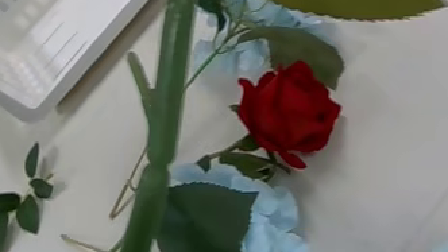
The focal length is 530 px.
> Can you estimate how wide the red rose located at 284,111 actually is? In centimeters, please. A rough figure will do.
around 7 cm
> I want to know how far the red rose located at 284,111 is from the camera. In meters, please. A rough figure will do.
around 0.42 m
